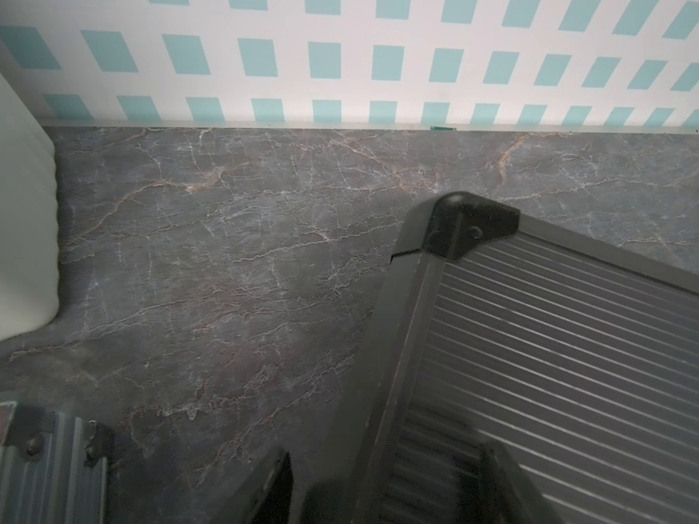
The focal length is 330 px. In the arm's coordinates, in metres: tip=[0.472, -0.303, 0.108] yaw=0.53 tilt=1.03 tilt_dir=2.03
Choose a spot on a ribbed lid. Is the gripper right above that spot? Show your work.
Ribbed lid: at (617, 376)
Going straight down, the gripper lands at: (382, 465)
Gap right in the image ~ 0.092 m
Gap up in the image ~ 0.029 m
Image right, in the arm's axes = (cos(yaw), sin(yaw)) = (cos(0.53), sin(0.53)) = (0.863, 0.506)
Image up, in the arm's axes = (-sin(yaw), cos(yaw)) = (-0.506, 0.863)
Move = gap right * image right + gap up * image up = 0.092 * (0.863, 0.506) + 0.029 * (-0.506, 0.863) = (0.065, 0.072) m
Goal = tip + move = (0.472, -0.303) + (0.065, 0.072) = (0.537, -0.231) m
Distance to move = sqrt(0.065**2 + 0.072**2) = 0.097 m
Lined up (within 0.02 m)? 0.097 >= 0.02, so no
